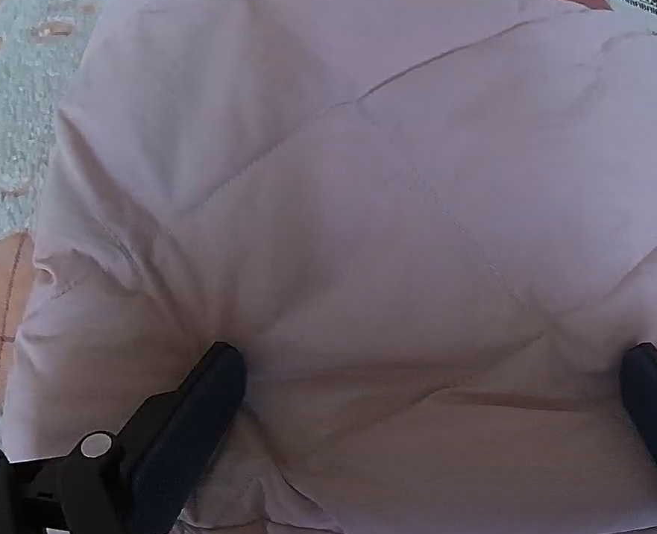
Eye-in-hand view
**What's the range from the camera to pixel (x=199, y=392)?
A. 3.6in
B. 0.9in
C. 1.8in**
A. 3.6in

**Pixel (x=59, y=235) — depth?
A. 18.8in
B. 9.1in
C. 4.4in**
C. 4.4in

**Taking depth into account, what's the distance between pixel (x=624, y=53) and pixel (x=312, y=457)?
A. 3.2in
B. 5.5in**
B. 5.5in

**What's the camera's distance to pixel (x=529, y=506)?
A. 4.9in
B. 11.2in
C. 3.2in
D. 7.4in**
C. 3.2in

**How much distance lies between pixel (x=529, y=506) and pixel (x=456, y=24), point to point?
A. 7.6in
B. 12.1in
C. 3.0in
D. 4.8in**
D. 4.8in

**How far do you reckon pixel (x=430, y=378) is from pixel (x=199, y=392)?
A. 3.9in
B. 2.0in**
B. 2.0in

**Is pixel (x=430, y=378) out past 8in from the camera?
A. Yes
B. No**
B. No

**What's the distance to pixel (x=312, y=457) from the camera position?
A. 8.3in
B. 1.7in
C. 3.8in
D. 18.3in**
C. 3.8in

